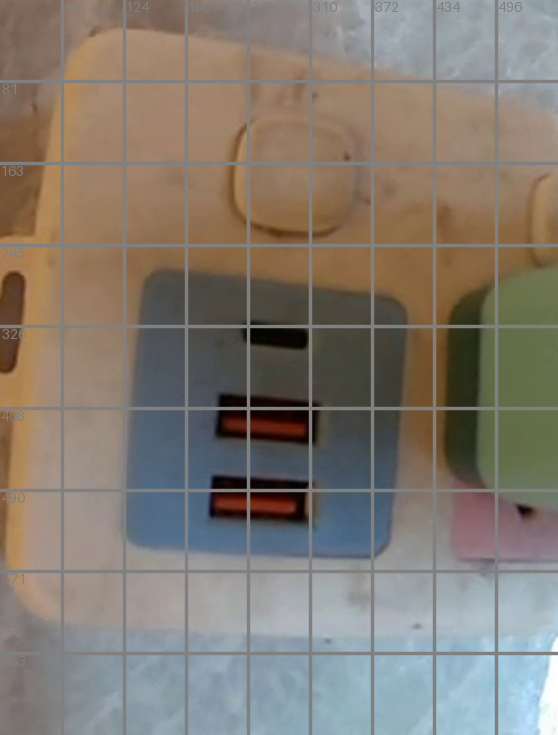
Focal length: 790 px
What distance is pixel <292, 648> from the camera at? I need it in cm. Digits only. 12.6
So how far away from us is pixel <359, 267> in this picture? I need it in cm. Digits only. 9.6
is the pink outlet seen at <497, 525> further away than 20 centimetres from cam No
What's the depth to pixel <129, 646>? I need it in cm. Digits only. 12.0
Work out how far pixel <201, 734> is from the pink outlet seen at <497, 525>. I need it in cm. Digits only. 6.3
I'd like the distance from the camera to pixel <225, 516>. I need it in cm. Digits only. 9.3
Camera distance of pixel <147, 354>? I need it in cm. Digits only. 9.0
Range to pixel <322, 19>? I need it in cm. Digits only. 13.0
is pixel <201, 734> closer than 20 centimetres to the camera Yes
